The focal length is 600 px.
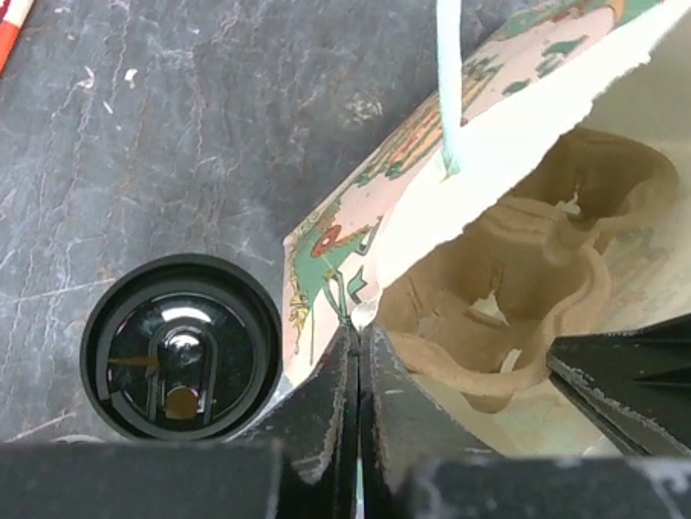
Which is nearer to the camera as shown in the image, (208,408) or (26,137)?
(208,408)

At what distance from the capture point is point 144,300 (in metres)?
0.26

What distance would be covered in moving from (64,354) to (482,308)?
0.837ft

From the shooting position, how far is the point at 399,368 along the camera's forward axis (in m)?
0.11

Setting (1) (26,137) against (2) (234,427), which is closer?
(2) (234,427)

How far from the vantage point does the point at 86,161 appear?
361 mm

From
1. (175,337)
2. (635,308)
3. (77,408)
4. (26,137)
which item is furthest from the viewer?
(77,408)

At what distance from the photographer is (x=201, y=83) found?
1.194 feet

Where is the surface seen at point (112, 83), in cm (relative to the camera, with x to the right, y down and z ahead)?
(-13.7, -10.4, 35.6)

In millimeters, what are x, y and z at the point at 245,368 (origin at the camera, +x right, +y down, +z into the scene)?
(-44, 48, 267)

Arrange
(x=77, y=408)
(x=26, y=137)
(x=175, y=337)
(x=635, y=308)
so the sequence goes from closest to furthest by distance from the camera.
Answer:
(x=635, y=308) → (x=175, y=337) → (x=26, y=137) → (x=77, y=408)

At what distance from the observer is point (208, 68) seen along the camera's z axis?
363mm

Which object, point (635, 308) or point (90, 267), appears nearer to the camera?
point (635, 308)

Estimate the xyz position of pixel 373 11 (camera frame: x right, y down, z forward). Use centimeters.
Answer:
(1.8, -15.4, 37.2)

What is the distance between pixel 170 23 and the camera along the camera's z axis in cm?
35.7

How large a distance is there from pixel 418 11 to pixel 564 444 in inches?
10.70

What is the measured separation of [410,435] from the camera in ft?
0.27

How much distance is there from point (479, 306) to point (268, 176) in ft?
0.51

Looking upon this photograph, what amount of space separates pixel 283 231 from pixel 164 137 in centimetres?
9.2

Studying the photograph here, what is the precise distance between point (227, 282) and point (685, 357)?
18.2 centimetres

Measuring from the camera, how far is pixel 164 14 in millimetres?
355

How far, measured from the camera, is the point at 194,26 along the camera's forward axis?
0.36 metres

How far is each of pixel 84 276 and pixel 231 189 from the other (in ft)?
0.34
